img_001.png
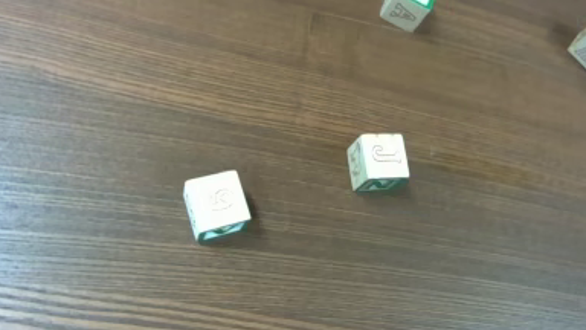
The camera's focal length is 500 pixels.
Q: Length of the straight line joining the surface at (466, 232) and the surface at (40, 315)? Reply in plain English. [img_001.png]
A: Measured in 3D, the distance from the surface at (466, 232) to the surface at (40, 315) is 269 millimetres.
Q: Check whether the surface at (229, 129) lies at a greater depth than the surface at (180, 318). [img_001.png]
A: Yes
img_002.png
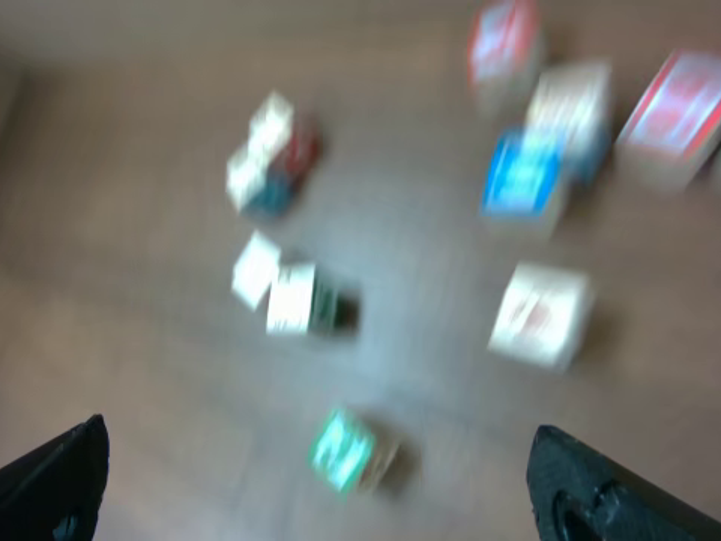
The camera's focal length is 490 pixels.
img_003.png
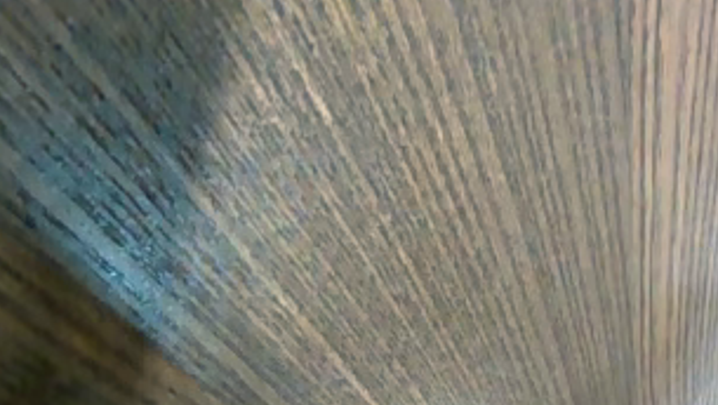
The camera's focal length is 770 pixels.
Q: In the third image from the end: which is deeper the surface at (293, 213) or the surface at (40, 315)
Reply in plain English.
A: Between the surface at (293, 213) and the surface at (40, 315), the one lying at greater depth is the surface at (293, 213).
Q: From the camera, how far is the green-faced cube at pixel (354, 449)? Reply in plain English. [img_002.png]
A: The green-faced cube at pixel (354, 449) sits 237 millimetres from the camera.
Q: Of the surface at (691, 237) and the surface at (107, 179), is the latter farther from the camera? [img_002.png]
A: Yes
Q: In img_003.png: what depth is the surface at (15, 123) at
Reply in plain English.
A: From where the picture was taken, the surface at (15, 123) is about 54 millimetres away.
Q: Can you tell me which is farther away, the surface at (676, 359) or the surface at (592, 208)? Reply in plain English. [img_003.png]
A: Checking the surface at (676, 359) against the surface at (592, 208), the farther from the camera turns out to be the surface at (676, 359).
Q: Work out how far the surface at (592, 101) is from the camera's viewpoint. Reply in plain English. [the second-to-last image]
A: The surface at (592, 101) is at a depth of 228 millimetres.
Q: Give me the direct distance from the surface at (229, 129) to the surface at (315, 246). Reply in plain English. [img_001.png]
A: The surface at (229, 129) and the surface at (315, 246) sit about 94 millimetres from each other.
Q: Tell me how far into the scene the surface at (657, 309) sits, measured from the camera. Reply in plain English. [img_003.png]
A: In camera coordinates, the surface at (657, 309) has a depth of 167 millimetres.
